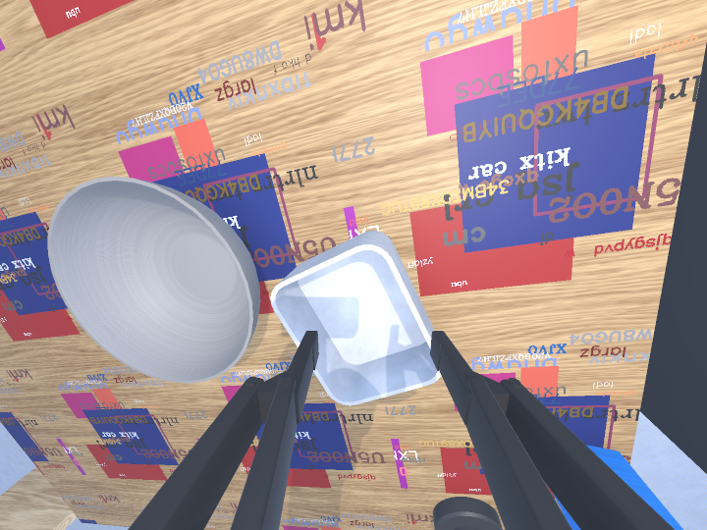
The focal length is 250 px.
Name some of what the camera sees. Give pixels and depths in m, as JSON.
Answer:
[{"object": "bowl", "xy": [154, 278], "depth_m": 0.289}, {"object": "bin", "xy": [359, 320], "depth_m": 0.277}]

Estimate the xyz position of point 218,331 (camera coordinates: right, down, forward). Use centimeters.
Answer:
(-15.5, 7.6, 28.7)

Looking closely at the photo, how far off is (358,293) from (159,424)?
1.330ft

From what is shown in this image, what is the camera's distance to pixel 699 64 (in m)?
0.173

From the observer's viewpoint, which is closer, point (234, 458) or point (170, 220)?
point (234, 458)

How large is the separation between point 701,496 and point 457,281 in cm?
239.0

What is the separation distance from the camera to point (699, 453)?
17.43 inches

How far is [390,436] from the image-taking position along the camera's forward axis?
1.082 ft

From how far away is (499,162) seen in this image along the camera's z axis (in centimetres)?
21.0

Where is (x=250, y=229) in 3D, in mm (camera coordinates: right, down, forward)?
(-109, -38, 264)

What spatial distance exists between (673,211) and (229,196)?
392mm

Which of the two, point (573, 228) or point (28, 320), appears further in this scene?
point (28, 320)

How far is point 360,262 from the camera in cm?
25.4

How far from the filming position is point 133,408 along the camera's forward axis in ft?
1.289

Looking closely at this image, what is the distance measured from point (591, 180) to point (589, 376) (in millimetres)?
201

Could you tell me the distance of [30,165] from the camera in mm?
279

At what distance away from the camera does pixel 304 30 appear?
0.660 feet

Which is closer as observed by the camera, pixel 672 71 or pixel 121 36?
pixel 672 71
